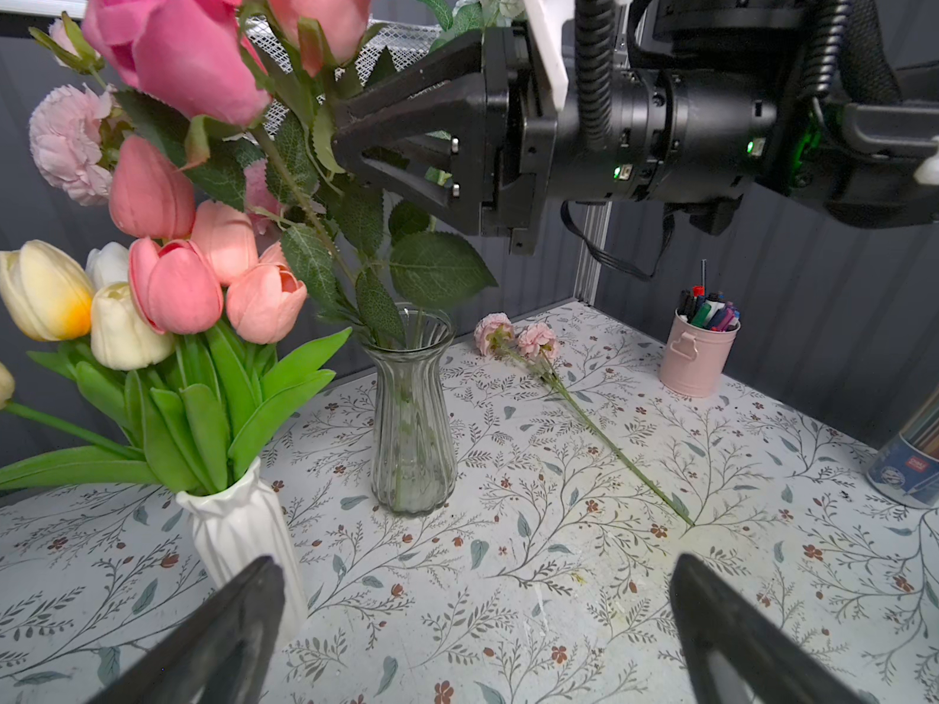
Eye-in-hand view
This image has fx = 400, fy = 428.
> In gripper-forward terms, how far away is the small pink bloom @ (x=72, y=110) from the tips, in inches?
About 9.1 in along the axis.
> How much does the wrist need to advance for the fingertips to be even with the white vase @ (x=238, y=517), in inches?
5.2 in more.
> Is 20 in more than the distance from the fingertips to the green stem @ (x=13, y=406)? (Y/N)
Y
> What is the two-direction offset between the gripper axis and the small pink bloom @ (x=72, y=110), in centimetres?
It's 25.8 cm left and 10.0 cm up.
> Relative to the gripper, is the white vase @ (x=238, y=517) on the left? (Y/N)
Y
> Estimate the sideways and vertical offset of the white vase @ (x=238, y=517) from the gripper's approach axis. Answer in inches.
It's 6.3 in left and 5.2 in down.
